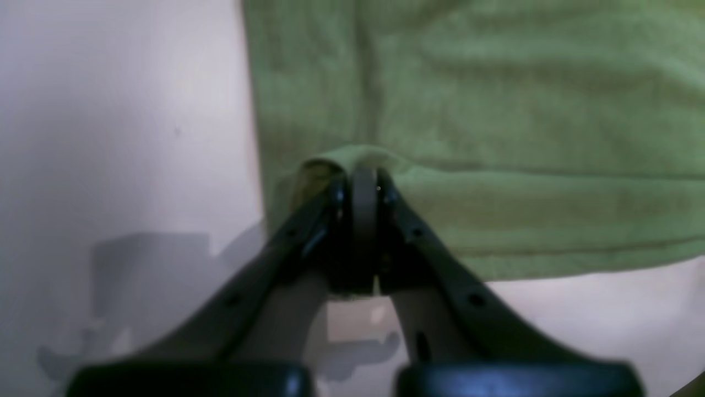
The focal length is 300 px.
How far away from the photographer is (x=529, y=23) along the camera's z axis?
0.514 feet

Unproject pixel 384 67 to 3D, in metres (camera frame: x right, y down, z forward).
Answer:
(0.013, -0.066, 0.146)

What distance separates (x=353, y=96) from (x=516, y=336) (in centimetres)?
12.2

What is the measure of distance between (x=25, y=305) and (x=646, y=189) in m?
0.329

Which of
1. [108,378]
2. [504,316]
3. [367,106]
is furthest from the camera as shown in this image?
[367,106]

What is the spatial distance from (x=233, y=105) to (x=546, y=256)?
0.610ft

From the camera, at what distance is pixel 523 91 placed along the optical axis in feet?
0.524

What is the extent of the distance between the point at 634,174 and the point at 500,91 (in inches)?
3.85

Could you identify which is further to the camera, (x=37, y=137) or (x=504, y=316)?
(x=37, y=137)

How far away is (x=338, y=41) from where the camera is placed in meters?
0.142

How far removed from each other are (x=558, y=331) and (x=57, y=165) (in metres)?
0.282

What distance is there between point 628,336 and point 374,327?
0.578 feet

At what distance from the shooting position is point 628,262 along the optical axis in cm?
18.2

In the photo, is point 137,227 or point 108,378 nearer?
point 108,378

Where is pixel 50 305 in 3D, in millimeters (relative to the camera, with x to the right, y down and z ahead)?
(-142, 48, 135)

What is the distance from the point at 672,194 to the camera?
0.582 ft

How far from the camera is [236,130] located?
0.140 meters

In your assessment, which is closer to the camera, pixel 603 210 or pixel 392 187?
pixel 392 187

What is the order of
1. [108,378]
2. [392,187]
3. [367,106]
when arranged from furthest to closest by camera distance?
[367,106], [392,187], [108,378]

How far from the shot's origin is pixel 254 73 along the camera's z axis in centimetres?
13.8

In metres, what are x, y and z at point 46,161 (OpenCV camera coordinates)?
(-0.136, -0.017, 0.128)

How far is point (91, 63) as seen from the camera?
12.6 cm

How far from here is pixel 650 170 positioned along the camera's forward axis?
0.574ft
